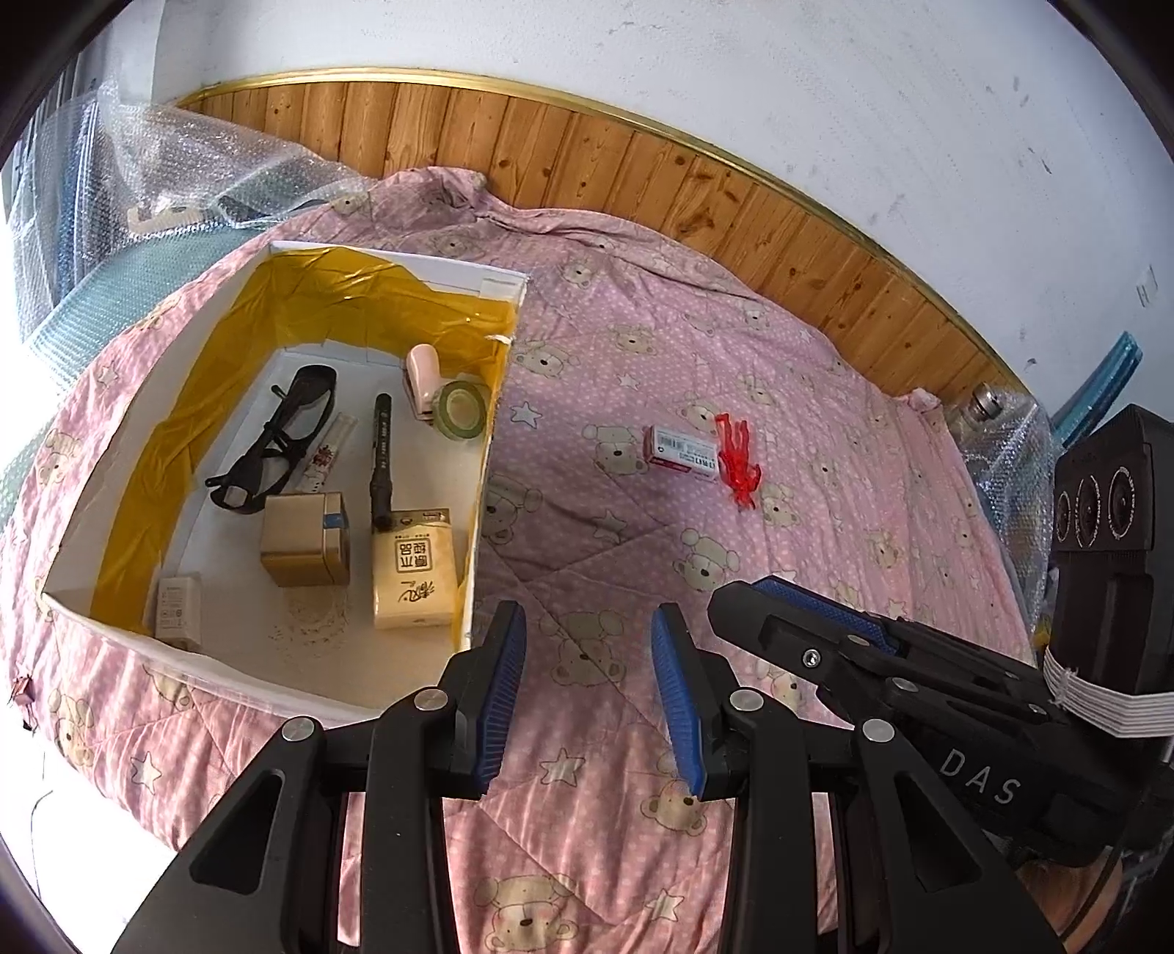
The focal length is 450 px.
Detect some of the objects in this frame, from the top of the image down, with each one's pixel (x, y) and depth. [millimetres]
- pink stapler: [423, 381]; 332 mm
- green tape roll: [460, 411]; 342 mm
- red white small box: [663, 447]; 401 mm
- black sunglasses: [264, 470]; 262 mm
- red plastic toy: [736, 470]; 424 mm
- clear plastic tube: [312, 479]; 281 mm
- black marker pen: [381, 483]; 274 mm
- gold cube box: [305, 539]; 222 mm
- white cardboard box: [319, 653]; 231 mm

